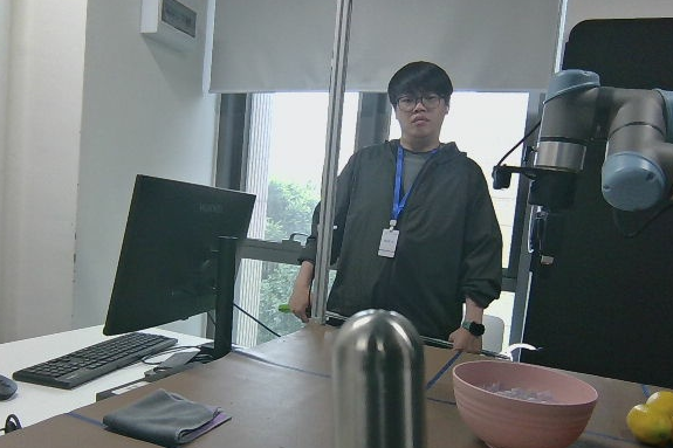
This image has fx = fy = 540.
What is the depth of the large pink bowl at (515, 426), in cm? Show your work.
Actual size ≈ 17.0 cm
Opposite edges: (455, 399), (588, 421)
Size in pixels = √((588 - 455)² + (421 - 399)²) = 135 px
Distance = focal length × actual size / size in pixels = 540 × 17.0 / 135 = 68.0 cm
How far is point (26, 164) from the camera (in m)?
2.242
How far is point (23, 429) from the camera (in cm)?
69.4
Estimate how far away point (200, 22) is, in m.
2.737
